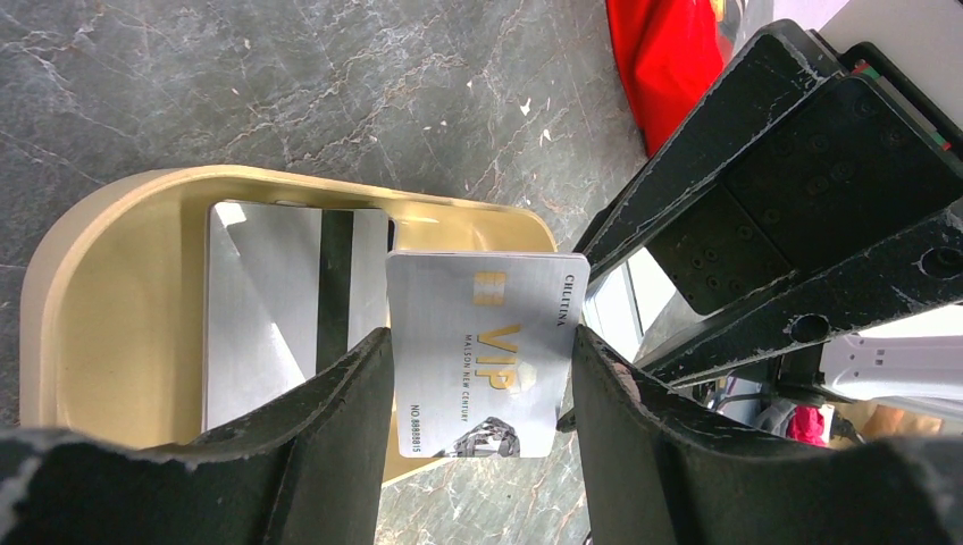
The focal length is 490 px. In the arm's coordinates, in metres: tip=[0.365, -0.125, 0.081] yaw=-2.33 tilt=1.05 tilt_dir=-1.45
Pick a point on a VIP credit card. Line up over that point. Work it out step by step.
VIP credit card: pixel (486, 307)
Where the gripper would land: (482, 335)
Error right in the image ≈ -0.007 m
Error up in the image ≈ 0.011 m
Image right, in the arm's axes = (cos(yaw), sin(yaw)) = (cos(-2.33), sin(-2.33)) = (-0.688, -0.725)
Image up, in the arm's axes = (-sin(yaw), cos(yaw)) = (0.725, -0.688)
Move = error right · image right + error up · image up = -0.007 · (-0.688, -0.725) + 0.011 · (0.725, -0.688) = (0.013, -0.002) m
Goal = tip + move = (0.365, -0.125) + (0.013, -0.002) = (0.378, -0.127) m
Distance to move = √(0.013² + (-0.002)²) = 0.013 m
Already lined up (within 0.02 m)? 0.013 < 0.02, so yes
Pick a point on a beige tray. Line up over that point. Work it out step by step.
Beige tray: pixel (111, 307)
Where the gripper would land: (482, 335)
Error right in the image ≈ -0.078 m
Error up in the image ≈ 0.013 m
Image right, in the arm's axes = (cos(yaw), sin(yaw)) = (cos(-2.33), sin(-2.33)) = (-0.688, -0.725)
Image up, in the arm's axes = (-sin(yaw), cos(yaw)) = (0.725, -0.688)
Move = error right · image right + error up · image up = -0.078 · (-0.688, -0.725) + 0.013 · (0.725, -0.688) = (0.063, 0.048) m
Goal = tip + move = (0.365, -0.125) + (0.063, 0.048) = (0.428, -0.077) m
Distance to move = √(0.063² + 0.048²) = 0.079 m
Already lined up (within 0.02 m)? 0.079 ≥ 0.02, so no
